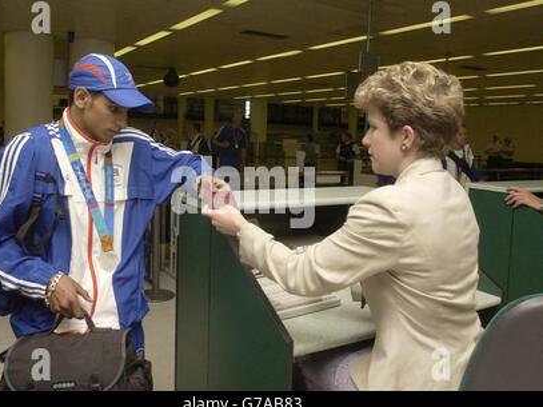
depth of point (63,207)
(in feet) It's roughly 7.3 ft from the lens.
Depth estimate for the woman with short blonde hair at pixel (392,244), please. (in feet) Estimated at 6.5 ft.
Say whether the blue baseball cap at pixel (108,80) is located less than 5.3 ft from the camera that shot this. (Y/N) N
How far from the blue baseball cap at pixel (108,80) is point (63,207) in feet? About 1.2 ft.
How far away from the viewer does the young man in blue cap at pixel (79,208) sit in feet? It's about 7.4 ft away.
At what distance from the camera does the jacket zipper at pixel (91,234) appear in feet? Maybe 7.4 ft.
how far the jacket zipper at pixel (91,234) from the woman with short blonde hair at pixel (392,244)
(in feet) Looks like 2.8 ft.
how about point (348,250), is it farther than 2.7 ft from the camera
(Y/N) Y
